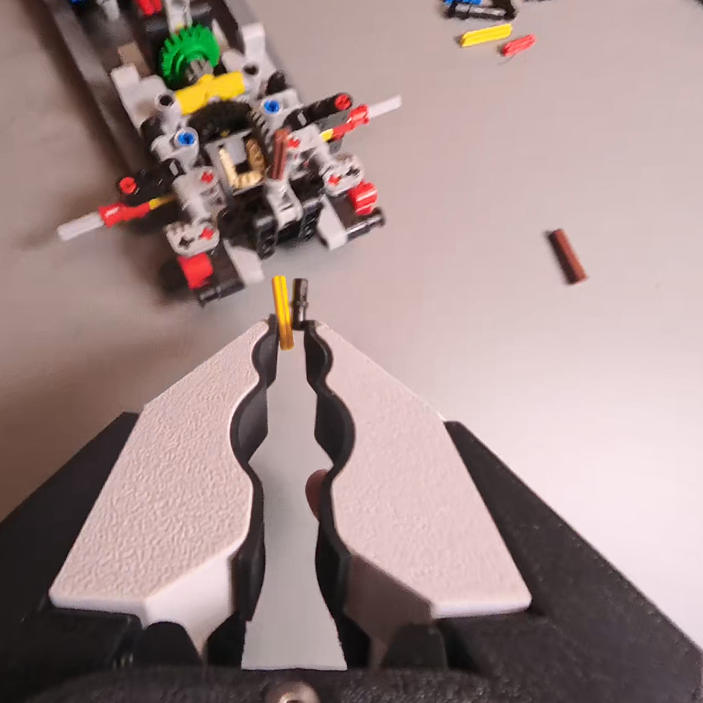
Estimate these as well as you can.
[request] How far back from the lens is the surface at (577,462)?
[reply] approximately 19.3 cm
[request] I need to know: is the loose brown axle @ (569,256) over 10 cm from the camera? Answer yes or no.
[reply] yes
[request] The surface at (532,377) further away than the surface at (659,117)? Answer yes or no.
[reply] no
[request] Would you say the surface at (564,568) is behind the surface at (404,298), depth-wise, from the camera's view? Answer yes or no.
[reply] no
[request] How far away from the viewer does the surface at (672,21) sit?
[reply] approximately 26.0 cm
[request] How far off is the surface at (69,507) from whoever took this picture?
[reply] approximately 7.0 cm
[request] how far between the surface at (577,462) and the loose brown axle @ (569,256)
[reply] approximately 8.1 cm
